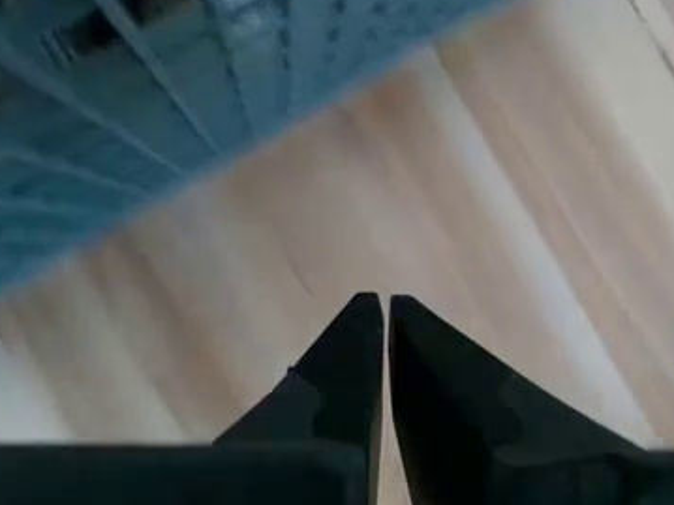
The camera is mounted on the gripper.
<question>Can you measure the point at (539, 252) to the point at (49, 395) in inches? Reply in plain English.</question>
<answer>About 6 in.</answer>
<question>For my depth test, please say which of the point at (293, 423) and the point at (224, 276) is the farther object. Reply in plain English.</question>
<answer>It would be the point at (224, 276).</answer>
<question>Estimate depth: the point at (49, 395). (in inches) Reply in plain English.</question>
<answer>8 in from the camera.</answer>
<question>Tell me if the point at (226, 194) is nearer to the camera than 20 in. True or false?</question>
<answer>true</answer>
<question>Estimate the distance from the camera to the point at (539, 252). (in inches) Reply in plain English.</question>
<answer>About 8 in.</answer>
